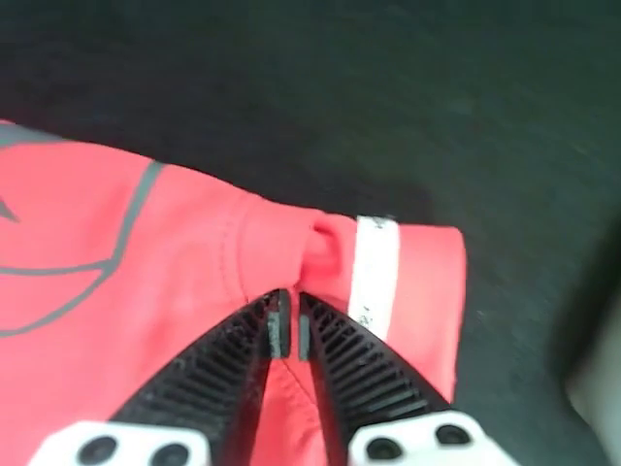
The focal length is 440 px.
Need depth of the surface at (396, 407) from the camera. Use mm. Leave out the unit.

85

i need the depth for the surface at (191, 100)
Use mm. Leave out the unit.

135

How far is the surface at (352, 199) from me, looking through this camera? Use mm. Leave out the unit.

139

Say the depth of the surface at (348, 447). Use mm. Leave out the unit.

77

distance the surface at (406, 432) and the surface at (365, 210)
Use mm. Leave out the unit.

76

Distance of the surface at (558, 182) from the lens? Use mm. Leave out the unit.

137

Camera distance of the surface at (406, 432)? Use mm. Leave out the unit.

76

